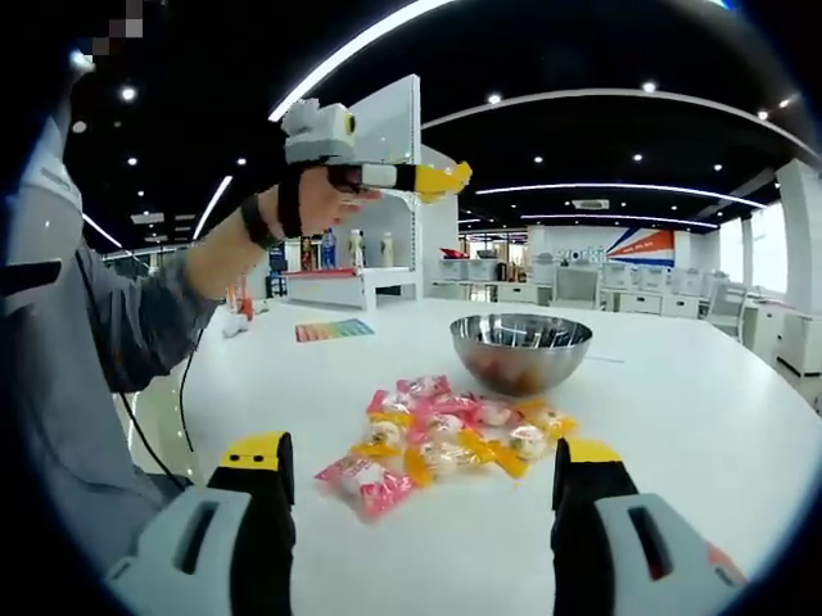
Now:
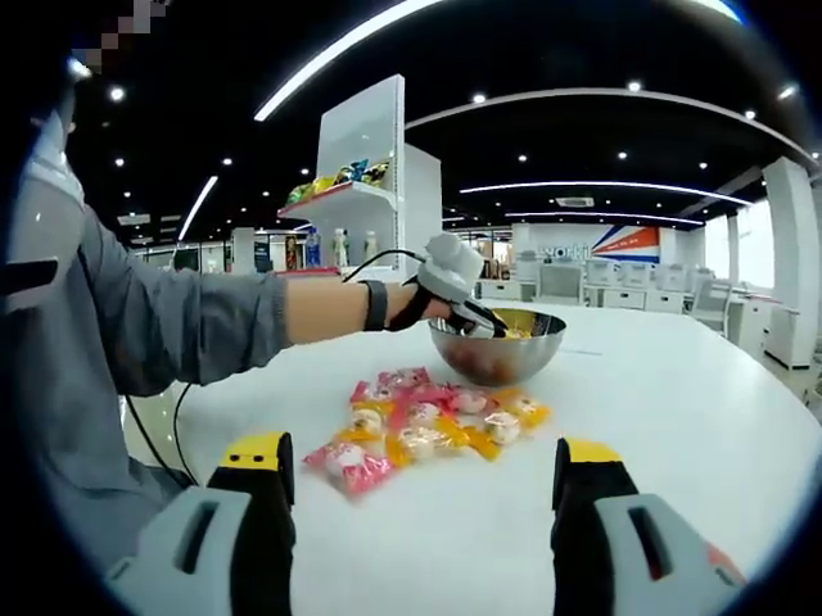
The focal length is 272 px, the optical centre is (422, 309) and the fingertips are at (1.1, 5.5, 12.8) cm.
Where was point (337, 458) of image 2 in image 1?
[354, 476]
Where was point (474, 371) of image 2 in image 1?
[497, 380]
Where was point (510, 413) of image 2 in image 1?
[537, 427]
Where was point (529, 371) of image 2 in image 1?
[555, 381]
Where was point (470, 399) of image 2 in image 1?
[494, 411]
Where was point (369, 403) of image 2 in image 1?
[388, 414]
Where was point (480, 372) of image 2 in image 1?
[503, 381]
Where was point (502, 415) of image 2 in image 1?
[529, 429]
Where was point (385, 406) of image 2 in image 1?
[405, 417]
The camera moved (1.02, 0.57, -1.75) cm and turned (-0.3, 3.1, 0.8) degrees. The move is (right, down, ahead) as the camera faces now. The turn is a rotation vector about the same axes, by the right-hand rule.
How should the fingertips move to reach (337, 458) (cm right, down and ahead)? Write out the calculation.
In image 1: (354, 476)
Lens distortion: too large to triangulate
Depth by eye ≈ 19.1 cm
Right of the camera ≈ -7.1 cm
Down from the camera ≈ 12.3 cm
Offset = (right, down, depth) - fingertips = (-7.1, 12.3, 19.1) - (1.1, 5.5, 12.8) = (-8.2, 6.8, 6.3) cm
If I closed now, would that point be between the fingertips? no
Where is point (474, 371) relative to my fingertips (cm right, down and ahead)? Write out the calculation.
In image 1: (497, 380)
Lens distortion: small
With the camera's turn undone = (497, 380) rotated by (0.3, -3.1, -0.8) degrees = (482, 377)
Disparity in x = 482 - 474 = 8 px, too small to triangulate
Depth by eye ≈ 32.8 cm
Right of the camera ≈ 6.4 cm
Down from the camera ≈ 7.7 cm
Offset = (right, down, depth) - fingertips = (6.4, 7.7, 32.8) - (1.1, 5.5, 12.8) = (5.3, 2.2, 20.0) cm
If I closed now, would that point be between the fingertips? no
